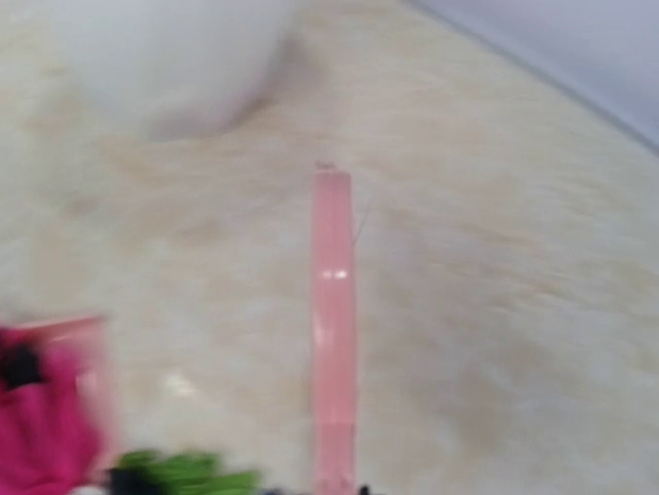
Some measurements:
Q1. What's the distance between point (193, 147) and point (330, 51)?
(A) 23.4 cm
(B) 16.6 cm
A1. (B)

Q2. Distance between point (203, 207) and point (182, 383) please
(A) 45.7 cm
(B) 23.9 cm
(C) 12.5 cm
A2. (C)

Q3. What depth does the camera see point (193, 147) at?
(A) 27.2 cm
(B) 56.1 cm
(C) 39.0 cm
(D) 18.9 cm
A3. (C)

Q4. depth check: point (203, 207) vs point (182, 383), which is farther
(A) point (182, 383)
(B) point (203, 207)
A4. (B)

